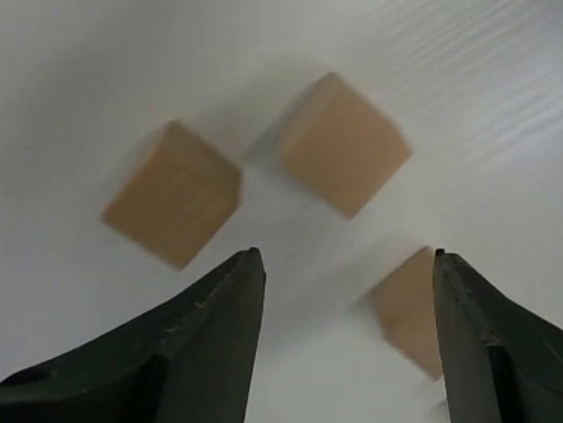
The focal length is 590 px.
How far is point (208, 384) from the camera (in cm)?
9.8
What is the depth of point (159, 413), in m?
0.076
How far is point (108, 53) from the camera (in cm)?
18.4
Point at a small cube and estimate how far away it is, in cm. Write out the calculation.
Pixel: (182, 193)
Edge pixels: (143, 246), (215, 148)
Size in pixels = sqrt((215 - 143)**2 + (246 - 148)**2) = 122 px
Actual size ~ 3.9 cm
Depth = focal length * actual size / size in pixels = 590 * 3.9 / 122 = 18.9 cm
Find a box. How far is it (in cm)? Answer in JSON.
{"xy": [404, 294], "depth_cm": 21.4}
